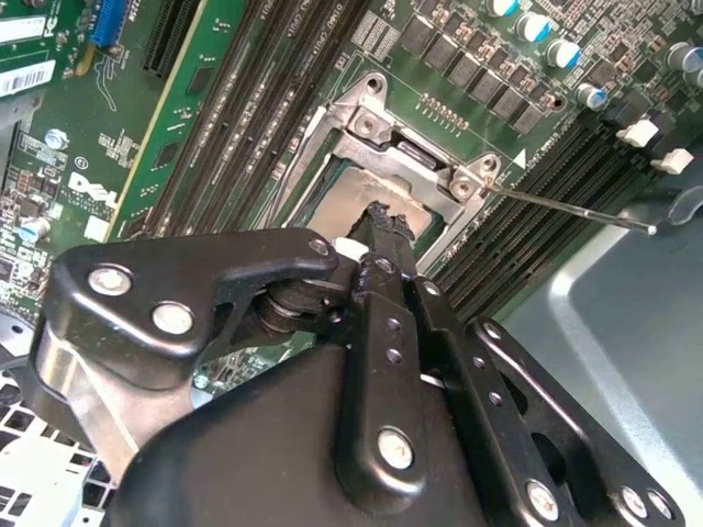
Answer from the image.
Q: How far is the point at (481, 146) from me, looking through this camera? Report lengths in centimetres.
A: 17.0 centimetres
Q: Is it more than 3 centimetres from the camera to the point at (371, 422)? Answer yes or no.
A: Yes
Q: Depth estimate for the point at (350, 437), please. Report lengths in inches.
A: 2.4 inches
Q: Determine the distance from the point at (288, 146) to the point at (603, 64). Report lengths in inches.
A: 4.6 inches
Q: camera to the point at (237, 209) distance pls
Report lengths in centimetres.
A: 18.3 centimetres
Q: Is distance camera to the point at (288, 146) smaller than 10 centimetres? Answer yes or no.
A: No
